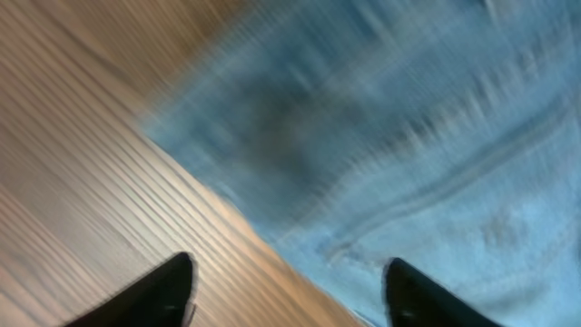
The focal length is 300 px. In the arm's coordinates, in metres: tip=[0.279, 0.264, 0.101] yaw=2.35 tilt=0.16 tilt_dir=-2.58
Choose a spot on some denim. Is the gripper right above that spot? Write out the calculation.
Denim: pixel (369, 117)
Going straight down, the gripper lands at: (285, 165)
Offset right in the image ≈ 0.055 m
Offset up in the image ≈ 0.033 m
Image right, in the arm's axes = (cos(yaw), sin(yaw)) = (cos(2.35), sin(2.35)) = (-0.703, 0.711)
Image up, in the arm's axes = (-sin(yaw), cos(yaw)) = (-0.711, -0.703)
Move = offset right * image right + offset up * image up = 0.055 * (-0.703, 0.711) + 0.033 * (-0.711, -0.703) = (-0.062, 0.016) m
New position = tip + move = (0.279, 0.264) + (-0.062, 0.016) = (0.217, 0.280) m
Distance to move = sqrt((-0.062)^2 + 0.016^2) = 0.064 m
Lined up (within 0.02 m)? 0.064 >= 0.02, so no
